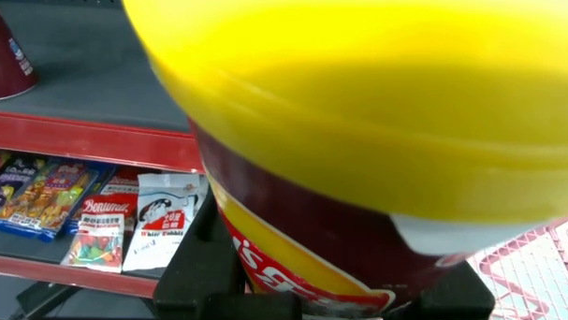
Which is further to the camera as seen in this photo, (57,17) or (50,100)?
(57,17)

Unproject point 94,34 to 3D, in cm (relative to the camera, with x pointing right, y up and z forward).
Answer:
(-28.5, 19.0, 45.7)

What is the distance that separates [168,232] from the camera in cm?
64.3

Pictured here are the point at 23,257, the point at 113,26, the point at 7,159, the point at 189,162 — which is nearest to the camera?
the point at 189,162

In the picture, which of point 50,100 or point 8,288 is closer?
point 50,100

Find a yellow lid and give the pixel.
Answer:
(356,114)

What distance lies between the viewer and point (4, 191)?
726mm

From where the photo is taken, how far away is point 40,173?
2.438ft

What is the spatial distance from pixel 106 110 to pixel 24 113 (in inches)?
3.31

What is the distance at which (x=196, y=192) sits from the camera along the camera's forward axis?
70.0 centimetres

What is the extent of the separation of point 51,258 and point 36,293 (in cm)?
44.3

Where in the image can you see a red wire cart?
(533, 273)

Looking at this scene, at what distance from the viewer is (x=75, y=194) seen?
708mm

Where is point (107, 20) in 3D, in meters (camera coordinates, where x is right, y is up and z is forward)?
(-0.289, 0.228, 0.495)

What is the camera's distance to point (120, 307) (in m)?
0.938

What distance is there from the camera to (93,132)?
0.309m

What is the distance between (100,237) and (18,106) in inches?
15.80

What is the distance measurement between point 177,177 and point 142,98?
0.410m

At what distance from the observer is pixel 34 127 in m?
0.316
